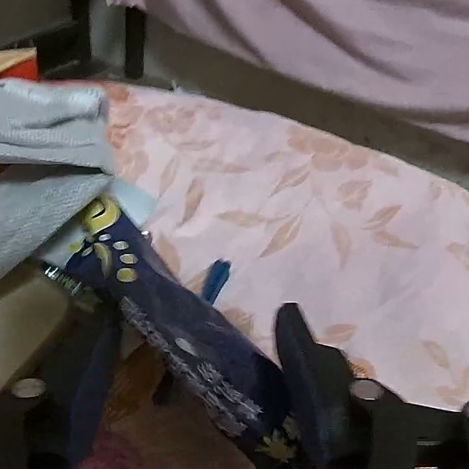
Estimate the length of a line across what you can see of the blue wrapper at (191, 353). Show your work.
Real size ≈ 2.0 cm
Endpoints: (171, 373), (227, 320)
Size in the image = √((227 − 171)² + (373 − 320)²) = 77 px
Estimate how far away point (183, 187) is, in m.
0.224
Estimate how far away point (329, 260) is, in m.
0.184
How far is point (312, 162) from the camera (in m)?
0.231
